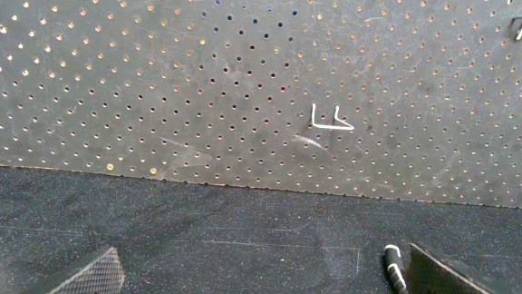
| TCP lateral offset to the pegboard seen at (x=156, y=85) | 12.5 centimetres to the left |
